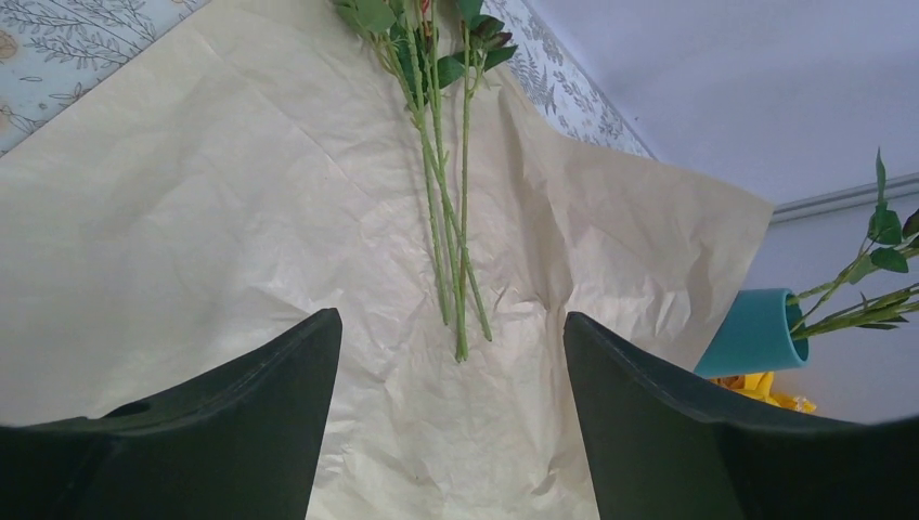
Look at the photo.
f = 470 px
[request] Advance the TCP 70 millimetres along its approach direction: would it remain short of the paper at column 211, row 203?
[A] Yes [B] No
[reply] A
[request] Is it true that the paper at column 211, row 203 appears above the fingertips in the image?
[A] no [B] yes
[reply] B
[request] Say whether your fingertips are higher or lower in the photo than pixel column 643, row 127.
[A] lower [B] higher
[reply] A
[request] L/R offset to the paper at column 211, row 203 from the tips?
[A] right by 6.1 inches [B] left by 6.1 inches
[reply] B
